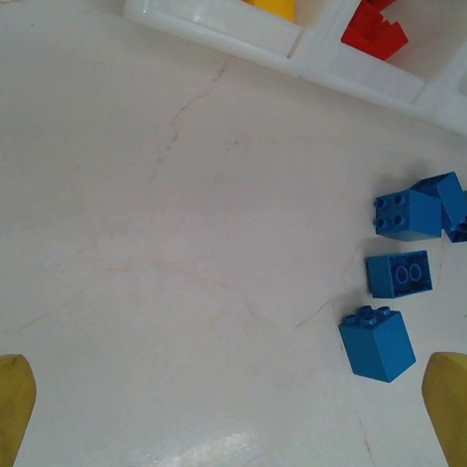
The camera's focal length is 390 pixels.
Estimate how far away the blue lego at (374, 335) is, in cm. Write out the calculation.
Physical size ≈ 5.2 cm
Edge pixels: (365, 306), (389, 381)
Apparent size = √((389 − 365)² + (381 − 306)²) = 79 px
Depth = focal length × physical size / apparent size = 390 × 5.2 / 79 = 25.7 cm
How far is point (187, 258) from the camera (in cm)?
23.4
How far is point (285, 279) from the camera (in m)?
0.266
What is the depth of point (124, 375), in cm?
20.8
